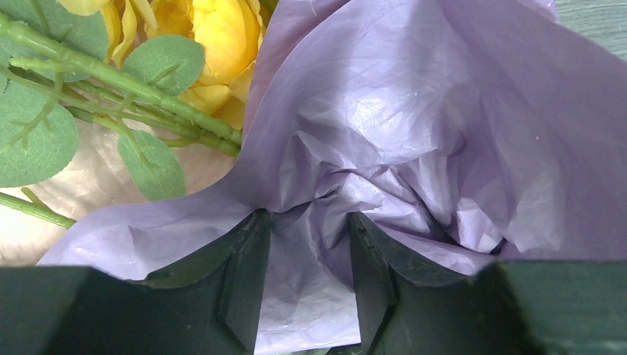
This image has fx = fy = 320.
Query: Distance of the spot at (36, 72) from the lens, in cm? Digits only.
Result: 9.6
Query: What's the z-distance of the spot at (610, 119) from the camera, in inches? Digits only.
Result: 4.2
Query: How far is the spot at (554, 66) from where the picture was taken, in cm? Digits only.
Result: 11.5
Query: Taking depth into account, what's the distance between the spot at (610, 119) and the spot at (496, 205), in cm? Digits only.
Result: 5.4
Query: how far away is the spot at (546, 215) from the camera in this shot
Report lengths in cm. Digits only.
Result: 13.7
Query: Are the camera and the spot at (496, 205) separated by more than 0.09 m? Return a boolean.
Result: true
